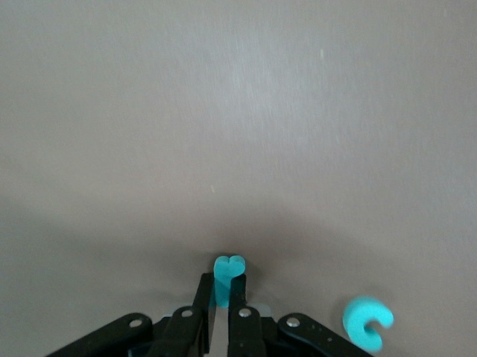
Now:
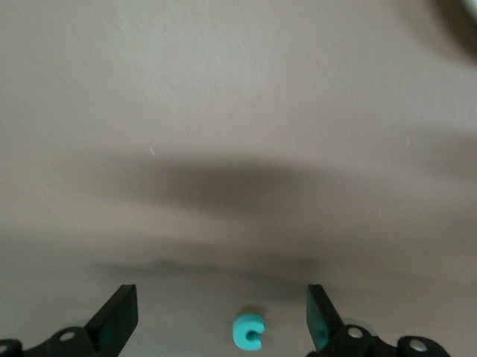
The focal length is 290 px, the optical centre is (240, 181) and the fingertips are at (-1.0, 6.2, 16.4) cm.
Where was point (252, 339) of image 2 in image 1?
[371, 333]
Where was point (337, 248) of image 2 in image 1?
out of view
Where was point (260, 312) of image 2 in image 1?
[376, 293]
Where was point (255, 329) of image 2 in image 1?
[377, 316]
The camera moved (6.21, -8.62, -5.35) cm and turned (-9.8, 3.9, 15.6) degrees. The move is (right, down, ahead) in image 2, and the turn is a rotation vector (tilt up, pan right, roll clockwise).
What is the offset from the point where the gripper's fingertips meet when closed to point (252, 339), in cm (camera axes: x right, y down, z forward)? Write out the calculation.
Same point in image 1: (371, 333)
Lens distortion: small
Without the rotation = (371, 333) rotated by (9.8, -3.9, -15.6) degrees = (367, 238)
Shift in x = 367 - 252 = 115 px
Pixels from centre = 367 - 240 = 127 px
Depth = (focal length * move right - pixels from centre * move ahead) / shift = (290 * 6.21 - 127 * (-5.35)) / 115 = (1800.9 - (-679.45)) / 115 = 2480.35 / 115 = 21.6 cm
Right of the camera = (x - centre x) * depth / focal length = (252 - 240) * 21.6 / 290 = 0.9 cm
Down from the camera = (y - centre y) * depth / focal length = (339 - 181) * 21.6 / 290 = 11.8 cm
From the fingertips = (right, down, depth) - fingertips = (0.9, 11.8, 21.6) - (-1.0, 6.2, 16.4) = (1.9, 5.6, 5.2) cm
Between the fingers? no
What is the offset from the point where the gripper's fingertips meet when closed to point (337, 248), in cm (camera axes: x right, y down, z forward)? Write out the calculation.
Same point in image 1: out of view, so can't triangulate
Depth by eye: about 20.6 cm
Right of the camera = (x - centre x) * depth / focal length = (337 - 240) * 20.6 / 290 = 6.9 cm
Down from the camera = (y - centre y) * depth / focal length = (248 - 181) * 20.6 / 290 = 4.8 cm
From the fingertips = (right, down, depth) - fingertips = (6.9, 4.8, 20.6) - (-1.0, 6.2, 16.4) = (7.9, -1.4, 4.2) cm
Between the fingers? no
